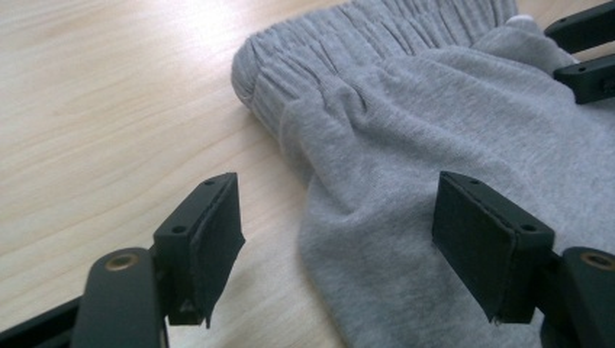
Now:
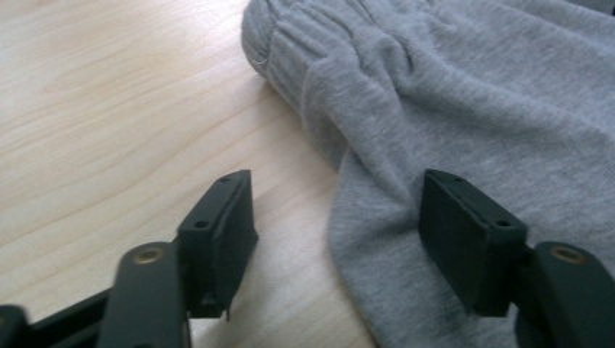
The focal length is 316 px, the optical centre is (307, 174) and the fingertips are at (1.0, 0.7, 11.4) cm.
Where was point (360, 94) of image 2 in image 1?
[322, 128]
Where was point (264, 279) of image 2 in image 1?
[246, 276]
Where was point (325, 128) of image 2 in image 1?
[298, 153]
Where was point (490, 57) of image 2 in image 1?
[428, 101]
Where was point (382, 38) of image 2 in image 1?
[341, 86]
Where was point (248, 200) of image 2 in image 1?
[234, 203]
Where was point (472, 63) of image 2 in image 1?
[414, 105]
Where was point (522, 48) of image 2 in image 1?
[452, 95]
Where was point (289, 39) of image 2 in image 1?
[270, 83]
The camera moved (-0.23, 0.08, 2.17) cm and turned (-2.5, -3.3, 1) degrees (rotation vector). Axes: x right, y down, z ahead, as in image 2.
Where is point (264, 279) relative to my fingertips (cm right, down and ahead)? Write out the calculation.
Match in image 1: (246, 276)
Lens distortion: small
Without the rotation = (246, 276) rotated by (2.5, 3.3, -1) degrees = (267, 261)
Parallax in y = 261 - 279 = -18 px
Pixels from centre = 261 - 174 = 87 px
Depth = (focal length * move down - pixels from centre * move ahead) / parallax = (316 * 0.08 - 87 * 2.17) / (-18) = (25.28 - 188.79) / (-18) = -163.51 / (-18) = 9.1 cm
Right of the camera = (x - centre x) * depth / focal length = (264 - 307) * 9.1 / 316 = -1.2 cm
Down from the camera = (y - centre y) * depth / focal length = (279 - 174) * 9.1 / 316 = 3.0 cm
From the fingertips = (right, down, depth) - fingertips = (-1.2, 3.0, 9.1) - (1.0, 0.7, 11.4) = (-2.2, 2.3, -2.3) cm
Between the fingers? maybe
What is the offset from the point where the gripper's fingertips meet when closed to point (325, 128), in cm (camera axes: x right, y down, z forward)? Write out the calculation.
Match in image 1: (298, 153)
Lens distortion: small
Without the rotation = (298, 153) rotated by (2.5, 3.3, -1) degrees = (316, 139)
Parallax in y = 139 - 128 = 11 px
Pixels from centre = 139 - 174 = -35 px
Depth = (focal length * move down - pixels from centre * move ahead) / parallax = (316 * 0.08 - (-35) * 2.17) / 11 = (25.28 - (-75.95)) / 11 = 101.23 / 11 = 9.2 cm
Right of the camera = (x - centre x) * depth / focal length = (325 - 307) * 9.2 / 316 = 0.5 cm
Down from the camera = (y - centre y) * depth / focal length = (128 - 174) * 9.2 / 316 = -1.3 cm
From the fingertips = (right, down, depth) - fingertips = (0.5, -1.3, 9.2) - (1.0, 0.7, 11.4) = (-0.5, -2.0, -2.2) cm
Between the fingers? no
